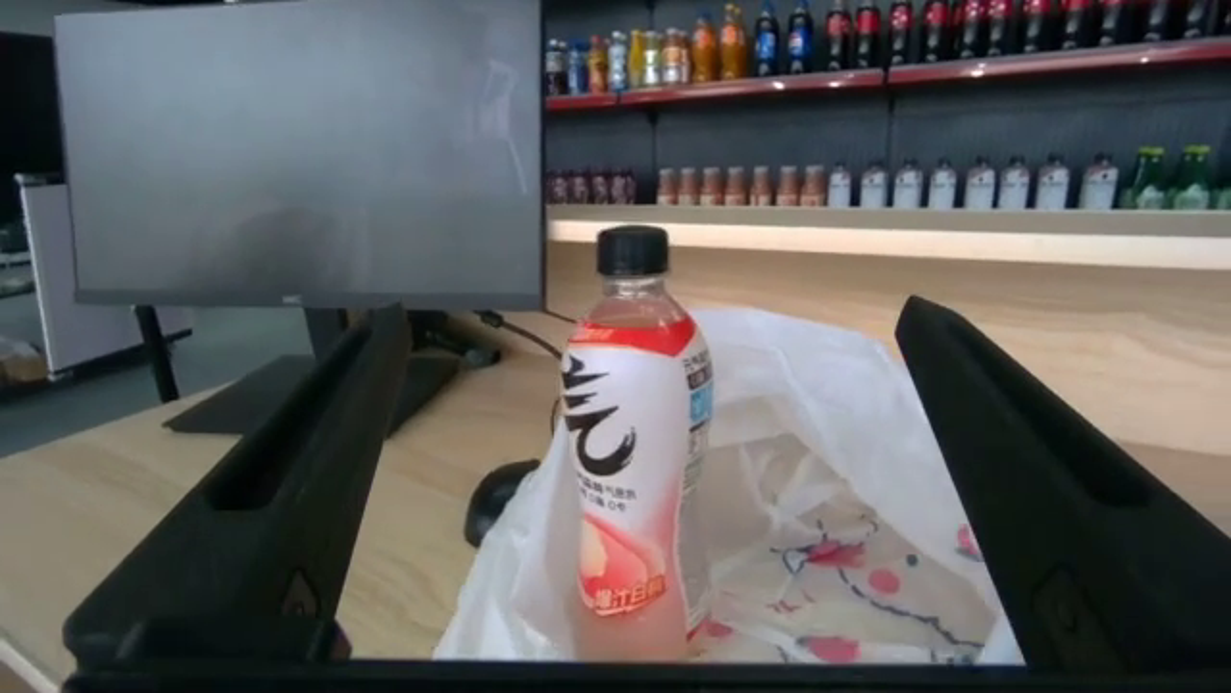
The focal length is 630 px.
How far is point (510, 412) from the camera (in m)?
0.62
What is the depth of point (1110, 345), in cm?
49.3
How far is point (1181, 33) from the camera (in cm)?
133.8
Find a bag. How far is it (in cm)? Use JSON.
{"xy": [853, 584], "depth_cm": 36.0}
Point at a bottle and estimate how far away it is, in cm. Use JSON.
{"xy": [639, 368], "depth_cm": 25.6}
